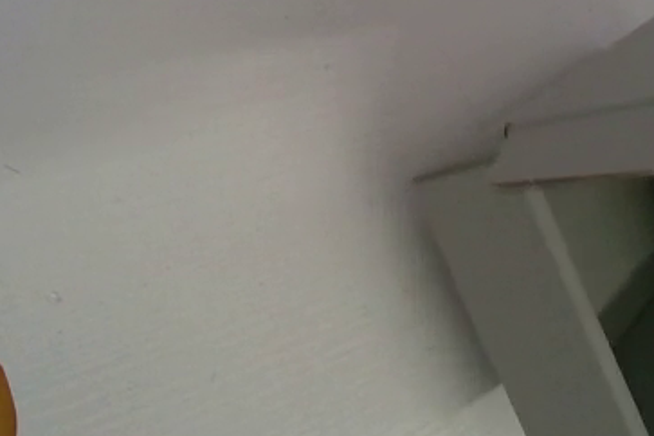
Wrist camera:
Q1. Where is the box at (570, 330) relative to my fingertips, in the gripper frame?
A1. right: 0.056 meters / down: 0.069 meters / forward: 0.090 meters

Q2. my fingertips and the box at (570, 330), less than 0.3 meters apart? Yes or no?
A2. yes

